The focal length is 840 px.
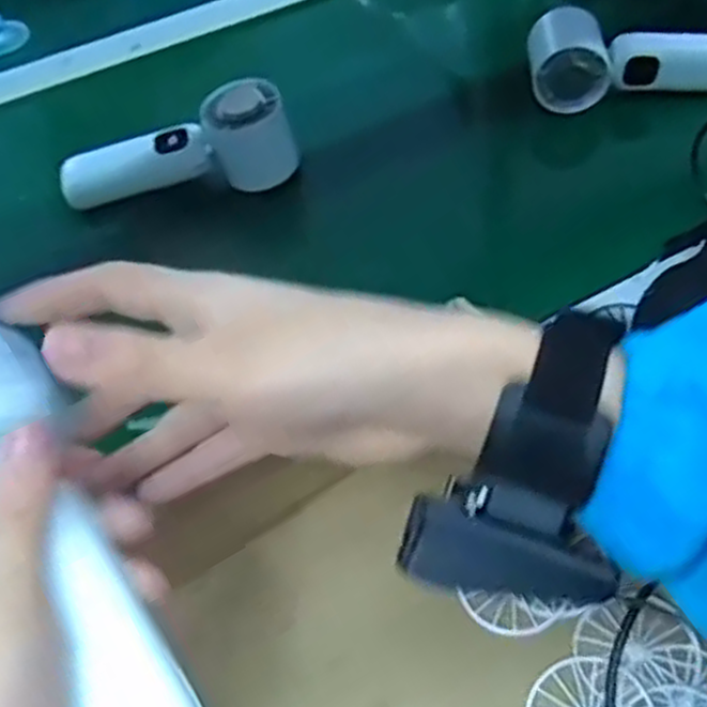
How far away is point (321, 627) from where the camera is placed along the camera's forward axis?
16.05 inches

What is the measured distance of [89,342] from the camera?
246 millimetres

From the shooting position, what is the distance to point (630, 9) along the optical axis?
0.867 m

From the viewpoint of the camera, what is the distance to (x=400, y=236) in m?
0.957

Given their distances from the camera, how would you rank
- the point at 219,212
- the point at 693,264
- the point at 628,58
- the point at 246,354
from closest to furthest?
the point at 246,354
the point at 693,264
the point at 628,58
the point at 219,212

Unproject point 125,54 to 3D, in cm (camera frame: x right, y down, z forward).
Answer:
(-18.7, -24.8, 70.4)

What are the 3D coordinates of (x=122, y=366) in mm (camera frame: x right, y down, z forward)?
(-67, 4, 250)

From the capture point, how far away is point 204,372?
260mm

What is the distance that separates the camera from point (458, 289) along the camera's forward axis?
961 millimetres

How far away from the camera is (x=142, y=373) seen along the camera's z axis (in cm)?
25.3

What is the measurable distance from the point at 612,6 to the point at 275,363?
2.552ft

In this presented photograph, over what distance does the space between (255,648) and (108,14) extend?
1.880 ft

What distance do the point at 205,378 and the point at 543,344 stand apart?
0.106m

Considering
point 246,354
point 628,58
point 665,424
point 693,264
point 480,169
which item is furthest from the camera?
point 480,169

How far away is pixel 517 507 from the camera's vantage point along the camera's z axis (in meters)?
0.273

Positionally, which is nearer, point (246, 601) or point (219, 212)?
point (246, 601)

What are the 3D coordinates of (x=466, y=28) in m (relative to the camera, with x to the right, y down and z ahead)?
(0.117, -0.333, 0.855)

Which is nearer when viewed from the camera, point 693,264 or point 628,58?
point 693,264

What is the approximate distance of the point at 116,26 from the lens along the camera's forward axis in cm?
72.8

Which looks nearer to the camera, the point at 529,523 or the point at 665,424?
the point at 665,424

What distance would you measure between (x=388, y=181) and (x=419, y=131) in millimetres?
65

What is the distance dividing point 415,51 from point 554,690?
2.313 feet

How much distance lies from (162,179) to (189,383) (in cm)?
35.3
